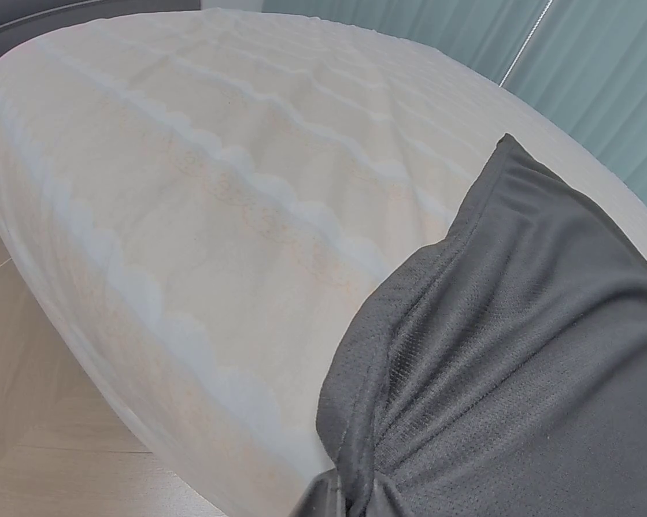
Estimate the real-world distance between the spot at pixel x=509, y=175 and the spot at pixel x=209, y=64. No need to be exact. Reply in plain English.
Straight-line distance, the spot at pixel x=509, y=175 to the spot at pixel x=209, y=64: 11 in.

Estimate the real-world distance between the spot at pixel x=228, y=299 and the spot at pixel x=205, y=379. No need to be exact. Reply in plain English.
Straight-line distance, the spot at pixel x=228, y=299 to the spot at pixel x=205, y=379: 1 in.

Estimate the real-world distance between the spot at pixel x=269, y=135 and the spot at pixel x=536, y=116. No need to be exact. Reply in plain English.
Straight-line distance, the spot at pixel x=269, y=135 to the spot at pixel x=536, y=116: 38 in.

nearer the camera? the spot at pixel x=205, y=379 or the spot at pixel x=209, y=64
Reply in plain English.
Depth-wise, of the spot at pixel x=205, y=379 and the spot at pixel x=209, y=64, the nearer is the spot at pixel x=205, y=379.

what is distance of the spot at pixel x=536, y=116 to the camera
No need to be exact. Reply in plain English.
The camera depth at the spot at pixel x=536, y=116 is 30 in.

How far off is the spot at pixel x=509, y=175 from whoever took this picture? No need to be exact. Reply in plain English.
The depth of the spot at pixel x=509, y=175 is 10 in.

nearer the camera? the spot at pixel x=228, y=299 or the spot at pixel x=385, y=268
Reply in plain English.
Between the spot at pixel x=385, y=268 and the spot at pixel x=228, y=299, the nearer to the camera turns out to be the spot at pixel x=228, y=299.

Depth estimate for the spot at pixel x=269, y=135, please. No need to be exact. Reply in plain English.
The spot at pixel x=269, y=135 is at a depth of 7 in.

